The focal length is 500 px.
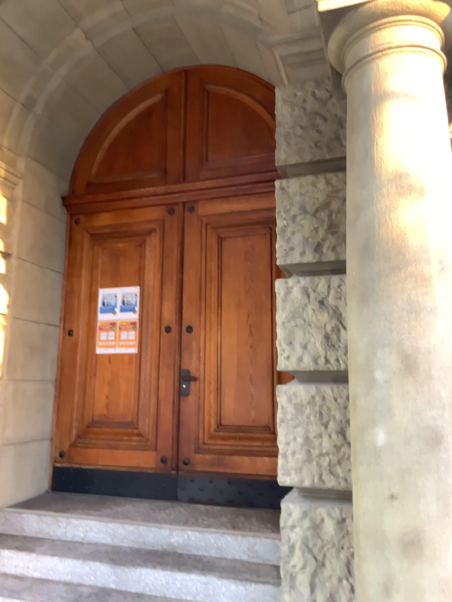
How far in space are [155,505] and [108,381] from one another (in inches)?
45.6

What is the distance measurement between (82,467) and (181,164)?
2842 millimetres

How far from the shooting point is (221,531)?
3312 millimetres

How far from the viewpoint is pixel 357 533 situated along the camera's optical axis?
5.18 ft

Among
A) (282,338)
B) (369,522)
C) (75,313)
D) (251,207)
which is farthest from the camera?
(75,313)

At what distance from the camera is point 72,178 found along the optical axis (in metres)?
4.97

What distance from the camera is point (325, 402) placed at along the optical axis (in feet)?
7.30

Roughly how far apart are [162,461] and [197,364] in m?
0.85

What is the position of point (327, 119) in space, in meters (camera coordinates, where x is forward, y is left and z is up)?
(2.44, -0.50, 0.85)

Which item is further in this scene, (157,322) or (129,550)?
(157,322)

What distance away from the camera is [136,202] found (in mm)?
4629

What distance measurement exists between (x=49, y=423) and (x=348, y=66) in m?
3.90

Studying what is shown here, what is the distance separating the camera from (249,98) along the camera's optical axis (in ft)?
14.8

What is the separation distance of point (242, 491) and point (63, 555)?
135cm

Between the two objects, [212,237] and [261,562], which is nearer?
[261,562]

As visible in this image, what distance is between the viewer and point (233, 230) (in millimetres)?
4336

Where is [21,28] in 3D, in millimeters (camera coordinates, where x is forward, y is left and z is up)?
(3930, 1603, 2096)

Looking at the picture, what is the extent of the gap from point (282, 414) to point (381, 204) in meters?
1.10

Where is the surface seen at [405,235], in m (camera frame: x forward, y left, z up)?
(1.63, -0.59, 0.19)

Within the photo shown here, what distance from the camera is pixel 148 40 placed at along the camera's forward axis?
4.27m

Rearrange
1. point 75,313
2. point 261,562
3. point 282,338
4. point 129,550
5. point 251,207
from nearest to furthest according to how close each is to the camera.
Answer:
point 282,338
point 261,562
point 129,550
point 251,207
point 75,313

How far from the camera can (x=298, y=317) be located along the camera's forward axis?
2367 mm
